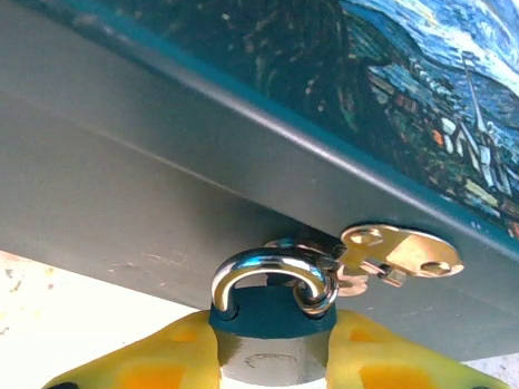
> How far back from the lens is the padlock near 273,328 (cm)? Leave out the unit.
7.9
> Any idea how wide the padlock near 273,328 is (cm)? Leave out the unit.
2.4
